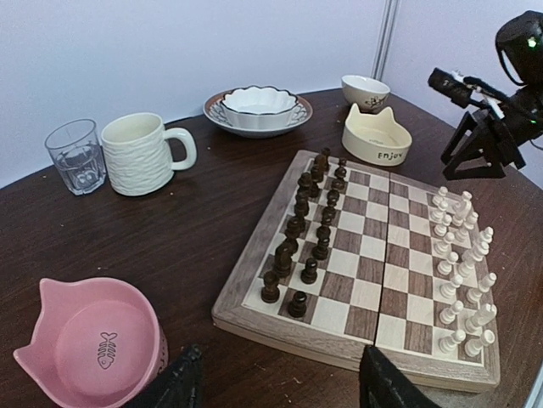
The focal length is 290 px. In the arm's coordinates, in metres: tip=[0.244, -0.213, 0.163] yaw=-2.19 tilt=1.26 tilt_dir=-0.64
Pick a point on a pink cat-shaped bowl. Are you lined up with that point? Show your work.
Pink cat-shaped bowl: pixel (97, 348)
Spot straight below the gripper: below the image
Error right in the image ≈ -0.158 m
Error up in the image ≈ 0.034 m
Image right, in the arm's axes = (cos(yaw), sin(yaw)) = (cos(-2.19), sin(-2.19)) = (-0.580, -0.814)
Image up, in the arm's axes = (-sin(yaw), cos(yaw)) = (0.814, -0.580)
Move = error right × image right + error up × image up = -0.158 × (-0.580, -0.814) + 0.034 × (0.814, -0.580) = (0.119, 0.109) m
Target = tip + move = (0.244, -0.213) + (0.119, 0.109) = (0.363, -0.104) m
Distance to move = √(0.119² + 0.109²) = 0.161 m
Lined up (within 0.02 m)? 0.161 ≥ 0.02, so no
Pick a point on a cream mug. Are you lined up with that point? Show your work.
Cream mug: pixel (140, 163)
Spot straight below the gripper: below the image
Error right in the image ≈ -0.176 m
Error up in the image ≈ 0.256 m
Image right, in the arm's axes = (cos(yaw), sin(yaw)) = (cos(-2.19), sin(-2.19)) = (-0.580, -0.814)
Image up, in the arm's axes = (-sin(yaw), cos(yaw)) = (0.814, -0.580)
Move = error right × image right + error up × image up = -0.176 × (-0.580, -0.814) + 0.256 × (0.814, -0.580) = (0.310, -0.005) m
Target = tip + move = (0.244, -0.213) + (0.310, -0.005) = (0.554, -0.218) m
Distance to move = √(0.310² + (-0.005)²) = 0.310 m
Lined up (within 0.02 m)? 0.310 ≥ 0.02, so no
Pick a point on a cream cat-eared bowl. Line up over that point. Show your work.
Cream cat-eared bowl: pixel (389, 148)
Spot straight below the gripper: below the image
Error right in the image ≈ 0.185 m
Error up in the image ≈ 0.365 m
Image right, in the arm's axes = (cos(yaw), sin(yaw)) = (cos(-2.19), sin(-2.19)) = (-0.580, -0.814)
Image up, in the arm's axes = (-sin(yaw), cos(yaw)) = (0.814, -0.580)
Move = error right × image right + error up × image up = 0.185 × (-0.580, -0.814) + 0.365 × (0.814, -0.580) = (0.190, -0.362) m
Target = tip + move = (0.244, -0.213) + (0.190, -0.362) = (0.434, -0.575) m
Distance to move = √(0.190² + (-0.362)²) = 0.409 m
Already lined up (within 0.02 m)? 0.409 ≥ 0.02, so no
